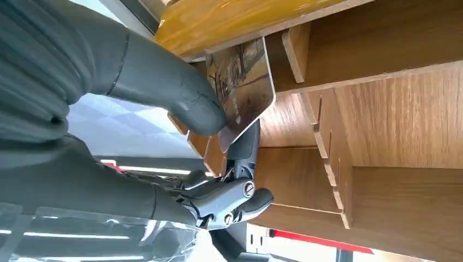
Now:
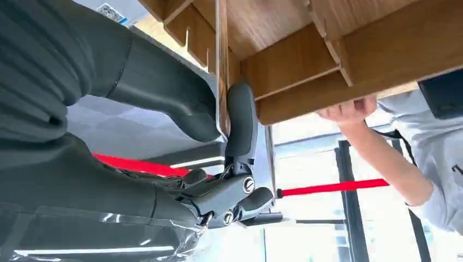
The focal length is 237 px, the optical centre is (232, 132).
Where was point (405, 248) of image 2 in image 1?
out of view
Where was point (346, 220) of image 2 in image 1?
out of view
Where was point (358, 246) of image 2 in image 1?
out of view
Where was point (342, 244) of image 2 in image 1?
out of view
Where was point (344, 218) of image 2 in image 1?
out of view
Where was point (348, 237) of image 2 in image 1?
out of view
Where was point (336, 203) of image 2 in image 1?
[329, 255]
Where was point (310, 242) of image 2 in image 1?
out of view
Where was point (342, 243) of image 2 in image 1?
out of view
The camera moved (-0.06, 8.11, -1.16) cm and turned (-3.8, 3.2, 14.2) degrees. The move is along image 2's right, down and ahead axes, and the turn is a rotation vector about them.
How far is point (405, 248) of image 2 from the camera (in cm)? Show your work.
In image 1: out of view, so can't triangulate
Depth ≈ 257.6 cm
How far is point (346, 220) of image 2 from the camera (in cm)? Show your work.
In image 1: out of view, so can't triangulate
Depth ≈ 290.6 cm
